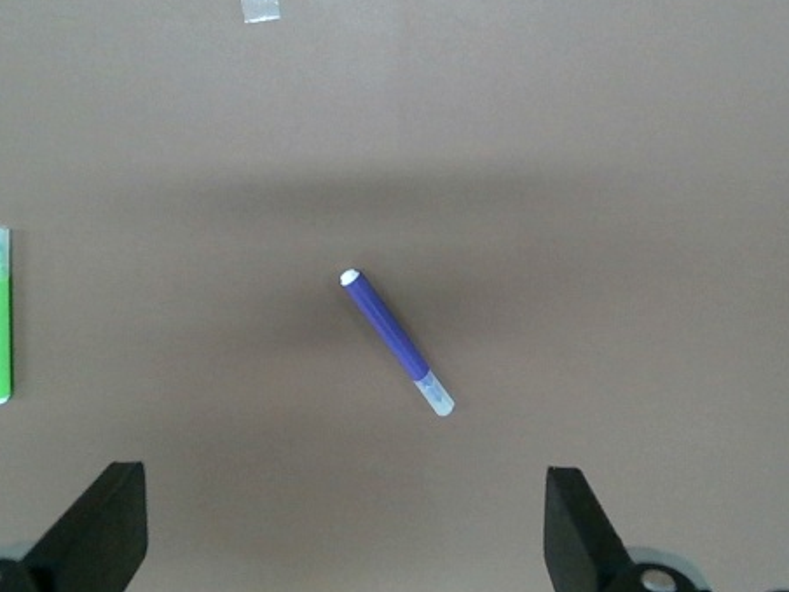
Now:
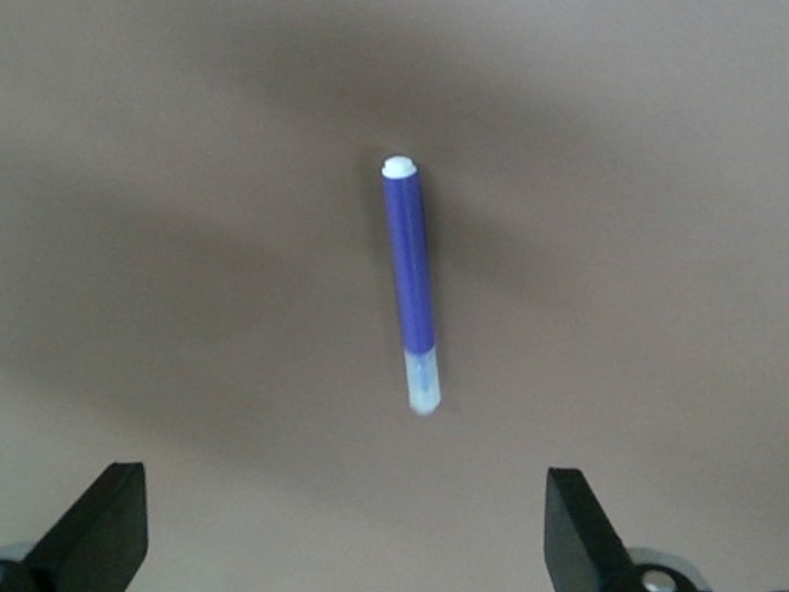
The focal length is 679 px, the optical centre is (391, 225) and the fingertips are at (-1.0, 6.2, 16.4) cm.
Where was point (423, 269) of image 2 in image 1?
[399, 332]
